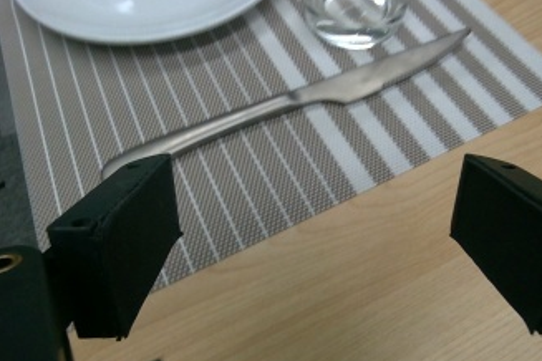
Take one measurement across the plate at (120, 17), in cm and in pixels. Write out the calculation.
Physical size ≈ 12.8 cm
Opposite edges: (30, 16), (236, 16)
Size in the image = 236 − 30 = 206 px
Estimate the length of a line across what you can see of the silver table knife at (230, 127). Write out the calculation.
Physical size ≈ 21.6 cm
Opposite edges: (101, 173), (453, 49)
Size in the image = √((453 − 101)² + (173 − 49)²) = 373 px
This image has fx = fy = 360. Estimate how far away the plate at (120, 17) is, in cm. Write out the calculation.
Depth = focal length × physical size ÷ size in the image = 360 × 12.8 ÷ 206 = 22.4 cm
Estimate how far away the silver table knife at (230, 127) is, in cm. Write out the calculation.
Depth = focal length × physical size ÷ size in the image = 360 × 21.6 ÷ 373 = 20.8 cm
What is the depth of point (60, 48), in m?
0.23
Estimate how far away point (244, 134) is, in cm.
20.1
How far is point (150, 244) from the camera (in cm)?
8.6
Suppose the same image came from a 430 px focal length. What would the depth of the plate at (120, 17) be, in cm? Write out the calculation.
Depth = focal length × physical size ÷ size in the image = 430 × 12.8 ÷ 206 = 26.7 cm
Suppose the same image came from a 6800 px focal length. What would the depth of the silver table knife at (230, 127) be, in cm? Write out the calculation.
Depth = focal length × physical size ÷ size in the image = 6800 × 21.6 ÷ 373 = 393.8 cm
